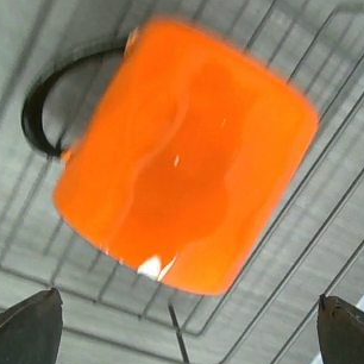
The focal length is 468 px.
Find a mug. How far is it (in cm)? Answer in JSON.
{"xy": [183, 186], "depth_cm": 17.5}
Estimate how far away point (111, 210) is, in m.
0.178
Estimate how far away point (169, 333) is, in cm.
33.4
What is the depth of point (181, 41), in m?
0.163
